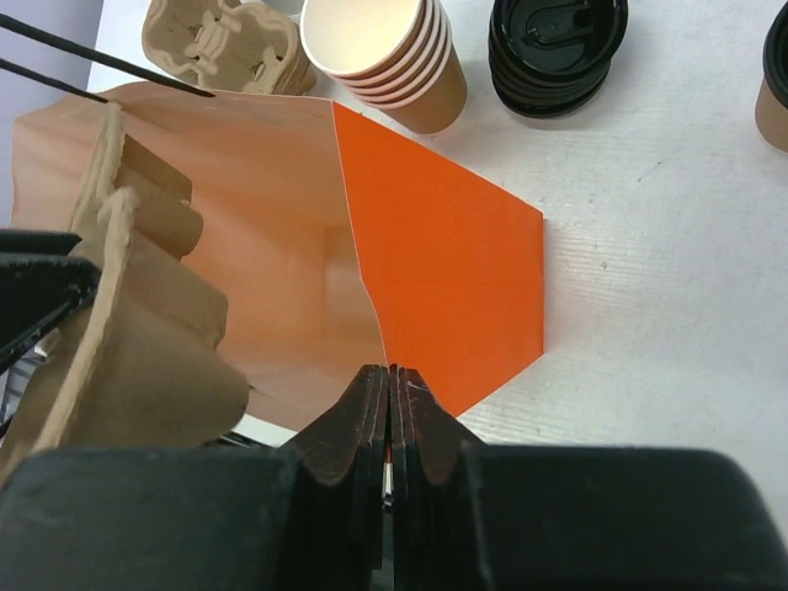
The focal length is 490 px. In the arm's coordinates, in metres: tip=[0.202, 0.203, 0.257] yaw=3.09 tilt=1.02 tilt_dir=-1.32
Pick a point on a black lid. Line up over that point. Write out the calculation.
Black lid: at (559, 40)
Where the gripper would land: (437, 349)
Gap right in the image ~ 0.035 m
Gap up in the image ~ 0.211 m
Image right, in the arm's axes = (cos(yaw), sin(yaw)) = (cos(3.09), sin(3.09)) = (-0.999, 0.052)
Image up, in the arm's axes = (-sin(yaw), cos(yaw)) = (-0.052, -0.999)
Move = gap right * image right + gap up * image up = 0.035 * (-0.999, 0.052) + 0.211 * (-0.052, -0.999) = (-0.046, -0.209) m
Target = tip + move = (0.202, 0.203) + (-0.046, -0.209) = (0.156, -0.006) m
Length of the move = sqrt((-0.046)**2 + (-0.209)**2) = 0.214 m
Lined up to begin with (within 0.02 m)? 0.214 >= 0.02, so no
